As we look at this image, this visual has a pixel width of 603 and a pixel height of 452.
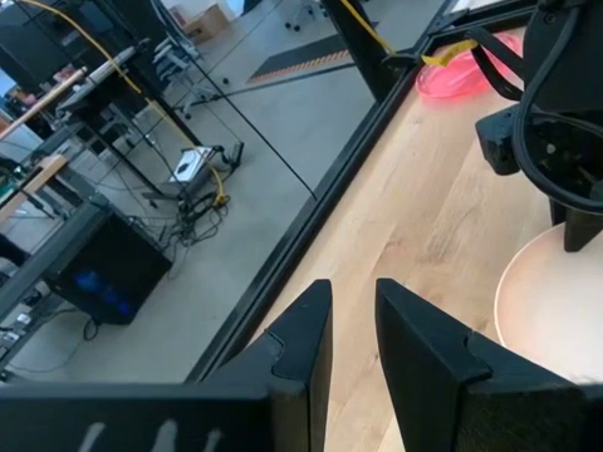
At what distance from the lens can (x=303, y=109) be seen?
302.8 cm

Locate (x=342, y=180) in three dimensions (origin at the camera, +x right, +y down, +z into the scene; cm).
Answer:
(6.1, -6.8, 60.4)

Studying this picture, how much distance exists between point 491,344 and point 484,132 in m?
0.283

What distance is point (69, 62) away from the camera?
2555 millimetres

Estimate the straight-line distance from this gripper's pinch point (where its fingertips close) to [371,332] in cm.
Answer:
32.3

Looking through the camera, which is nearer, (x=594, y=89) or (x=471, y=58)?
(x=594, y=89)

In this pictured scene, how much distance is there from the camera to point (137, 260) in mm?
2528

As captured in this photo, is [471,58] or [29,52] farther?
[29,52]

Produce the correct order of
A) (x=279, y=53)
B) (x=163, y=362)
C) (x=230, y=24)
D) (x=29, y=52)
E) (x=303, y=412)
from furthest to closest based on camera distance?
(x=230, y=24) → (x=279, y=53) → (x=29, y=52) → (x=163, y=362) → (x=303, y=412)

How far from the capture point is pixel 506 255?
387 mm

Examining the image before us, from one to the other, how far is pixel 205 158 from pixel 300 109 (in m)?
0.819

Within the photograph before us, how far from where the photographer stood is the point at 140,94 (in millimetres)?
2815

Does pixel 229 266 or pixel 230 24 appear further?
pixel 230 24

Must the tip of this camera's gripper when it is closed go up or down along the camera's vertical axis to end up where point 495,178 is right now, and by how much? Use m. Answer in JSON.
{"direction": "up", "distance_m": 0.074}

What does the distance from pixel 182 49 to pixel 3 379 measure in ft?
9.204

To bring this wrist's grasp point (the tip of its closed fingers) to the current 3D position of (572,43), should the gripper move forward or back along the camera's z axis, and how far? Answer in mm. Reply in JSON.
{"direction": "forward", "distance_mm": 99}

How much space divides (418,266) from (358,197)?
16.6 cm

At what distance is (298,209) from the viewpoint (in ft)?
7.480

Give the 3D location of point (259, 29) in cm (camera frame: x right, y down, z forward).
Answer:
(-52.2, -247.0, 513.2)

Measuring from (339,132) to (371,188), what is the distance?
203.1 centimetres

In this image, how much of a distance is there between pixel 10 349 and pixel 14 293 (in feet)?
2.380

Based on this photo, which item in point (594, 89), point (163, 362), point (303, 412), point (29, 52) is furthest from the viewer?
point (29, 52)

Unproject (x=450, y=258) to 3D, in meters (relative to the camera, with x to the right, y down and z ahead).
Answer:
(0.156, 0.034, 0.421)

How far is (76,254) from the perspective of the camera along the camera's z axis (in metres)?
2.302

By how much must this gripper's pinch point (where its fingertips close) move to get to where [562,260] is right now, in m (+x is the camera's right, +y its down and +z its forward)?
(0.220, 0.011, 0.245)

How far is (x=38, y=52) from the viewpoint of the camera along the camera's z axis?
2.507 meters

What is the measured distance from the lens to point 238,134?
3.382m
